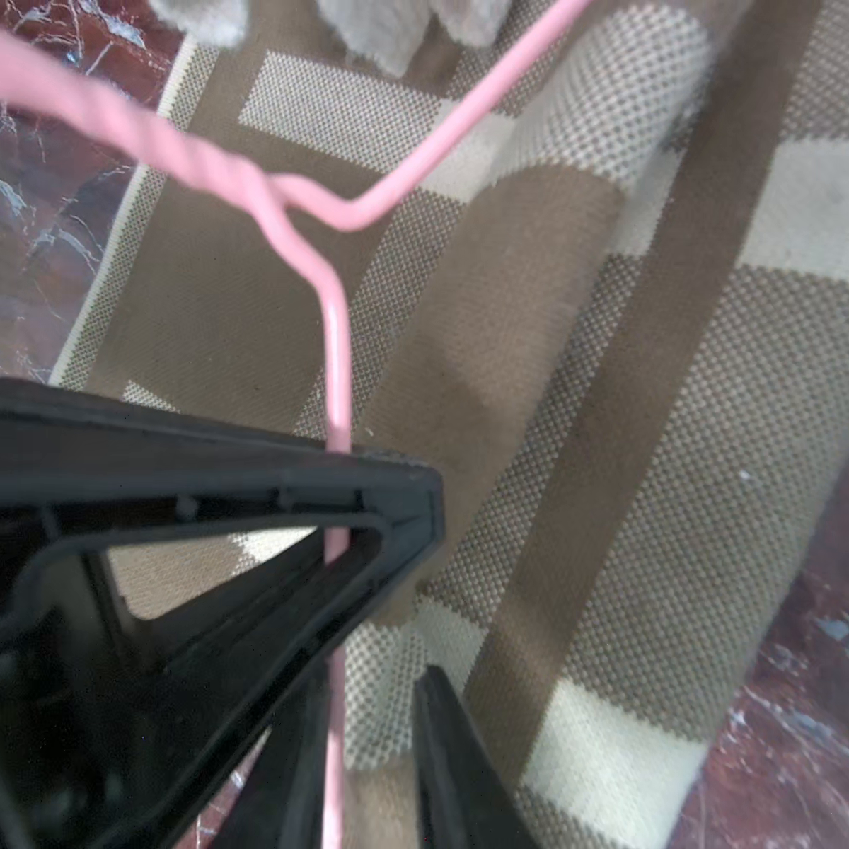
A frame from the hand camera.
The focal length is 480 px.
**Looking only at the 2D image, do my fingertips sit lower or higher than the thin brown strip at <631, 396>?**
Lower.

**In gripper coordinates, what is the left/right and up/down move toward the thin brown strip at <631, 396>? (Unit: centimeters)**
7.3 centimeters right and 3.3 centimeters up.

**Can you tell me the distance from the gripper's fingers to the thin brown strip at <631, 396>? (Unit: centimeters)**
10.0 centimeters.

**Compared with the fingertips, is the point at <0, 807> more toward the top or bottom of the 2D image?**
Bottom.

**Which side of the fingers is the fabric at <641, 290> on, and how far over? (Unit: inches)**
3.1 inches right.

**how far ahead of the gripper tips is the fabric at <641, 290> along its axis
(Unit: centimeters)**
7.7 centimeters.

